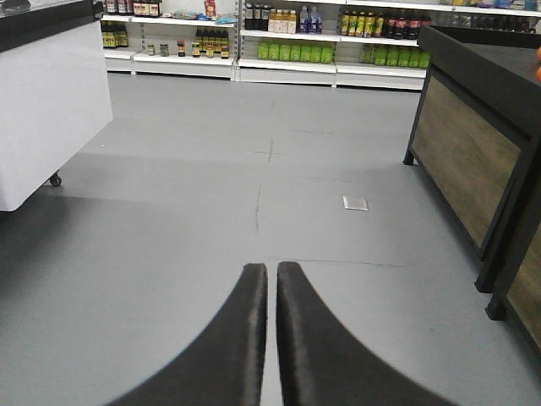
Is it point (396, 216) or point (222, 17) that's closer to the camera?
1) point (396, 216)
2) point (222, 17)
Answer:
1
how far away is point (430, 83) from the camera in this shot
1) 213 cm
2) 73 cm
3) 125 cm
Answer:
1
At what distance from the camera does point (480, 331) appear?
1) 327 cm
2) 211 cm
3) 136 cm
4) 88 cm
Answer:
3
What distance separates point (242, 243) from the camera?
1) 171 cm
2) 85 cm
Answer:
1
